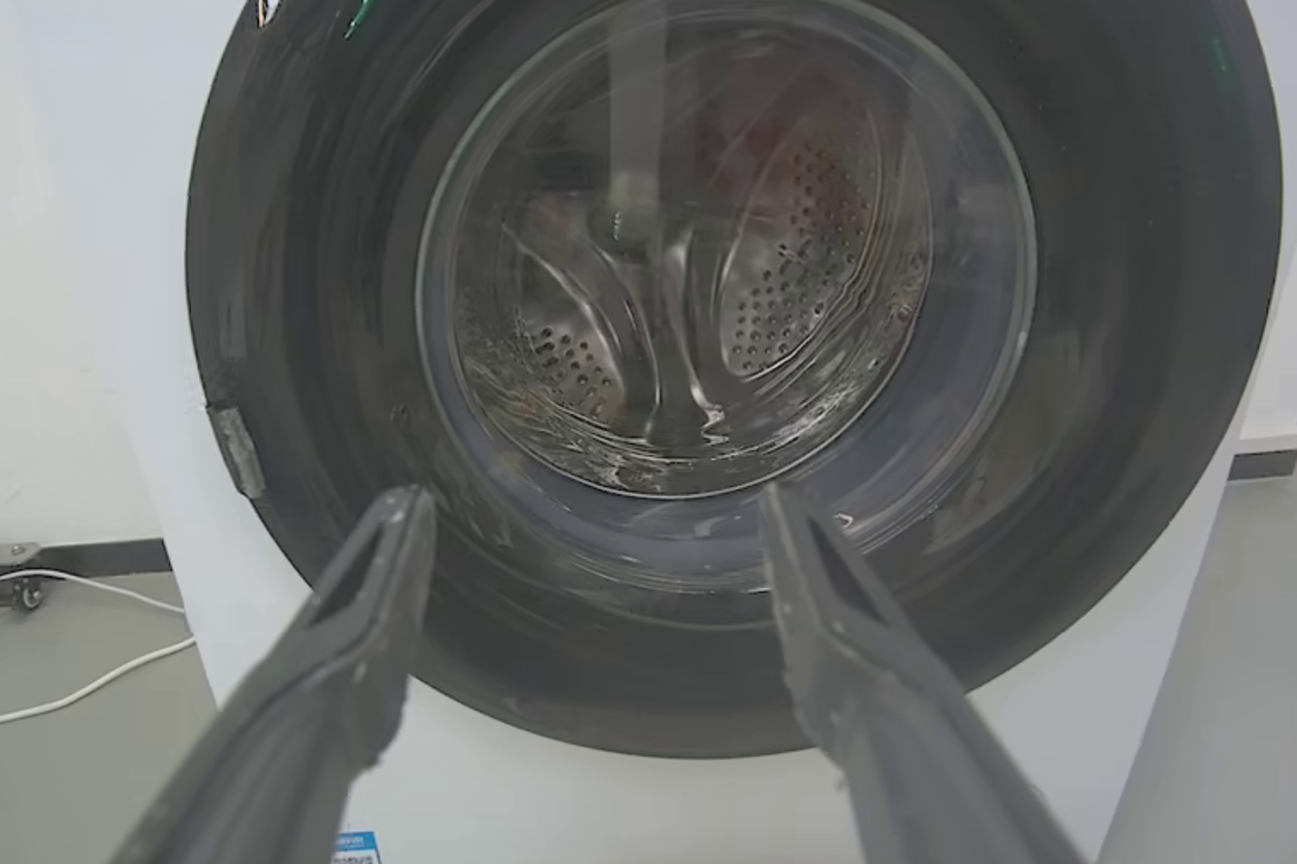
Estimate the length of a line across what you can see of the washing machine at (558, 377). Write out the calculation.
Actual span ~ 54.7 cm
Opposite edges: (129, 420), (1267, 308)
Span in the image = sqrt((1267 - 129)**2 + (420 - 308)**2) = 1143 px
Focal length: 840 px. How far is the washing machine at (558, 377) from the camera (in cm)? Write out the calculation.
Depth = focal length * actual span / span in the image = 840 * 54.7 / 1143 = 40.2 cm
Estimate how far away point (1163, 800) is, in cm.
72.3
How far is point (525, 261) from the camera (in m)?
0.436
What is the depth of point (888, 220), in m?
0.441
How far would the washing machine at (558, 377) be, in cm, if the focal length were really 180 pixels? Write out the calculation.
Depth = focal length * actual span / span in the image = 180 * 54.7 / 1143 = 8.6 cm
